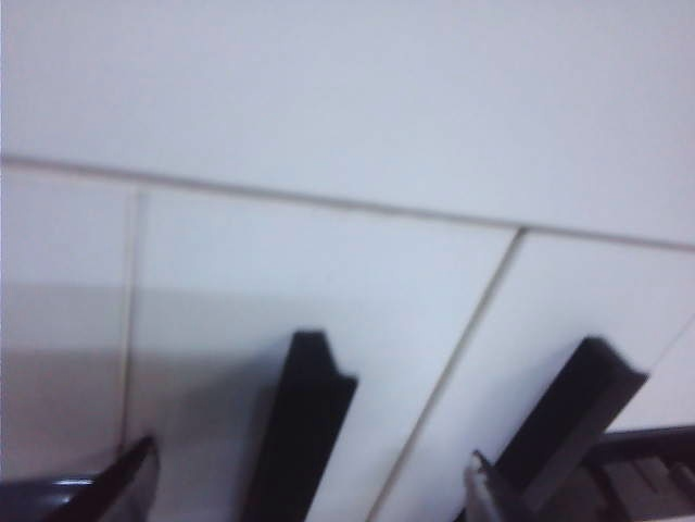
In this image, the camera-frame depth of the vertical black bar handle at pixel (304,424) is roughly 9.3 cm.
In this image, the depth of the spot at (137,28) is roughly 6.0 cm.
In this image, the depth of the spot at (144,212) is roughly 7.3 cm.
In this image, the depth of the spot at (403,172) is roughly 7.9 cm.
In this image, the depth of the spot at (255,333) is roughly 9.2 cm.
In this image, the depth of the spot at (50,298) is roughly 7.7 cm.
